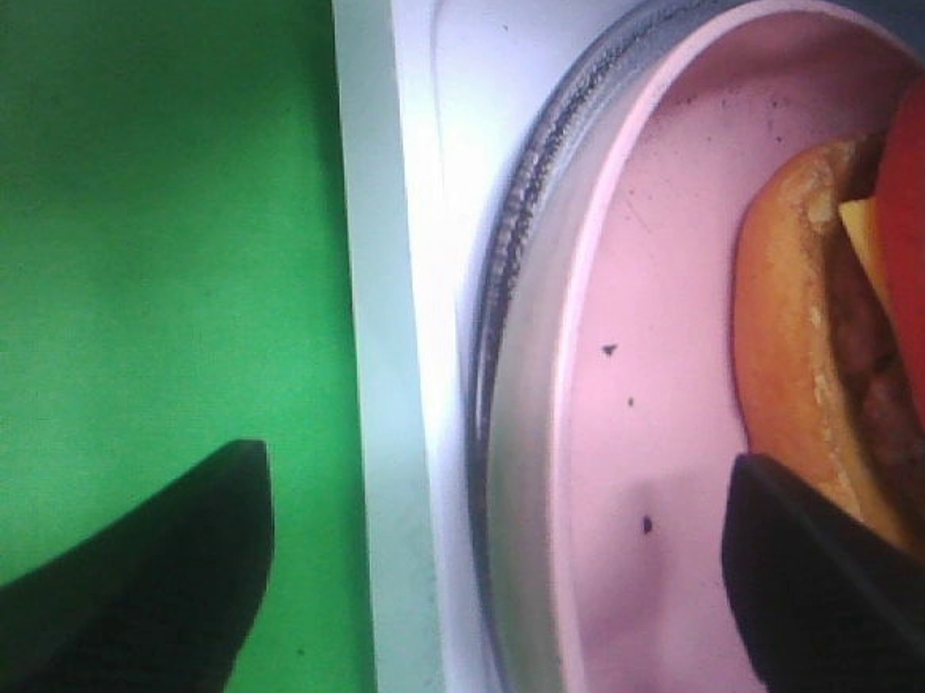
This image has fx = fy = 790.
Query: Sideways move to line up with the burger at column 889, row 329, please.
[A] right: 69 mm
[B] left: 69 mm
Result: A
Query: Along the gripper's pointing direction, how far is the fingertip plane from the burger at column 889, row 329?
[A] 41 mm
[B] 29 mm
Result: B
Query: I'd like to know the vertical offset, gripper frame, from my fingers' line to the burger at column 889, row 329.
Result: Up: 16 mm
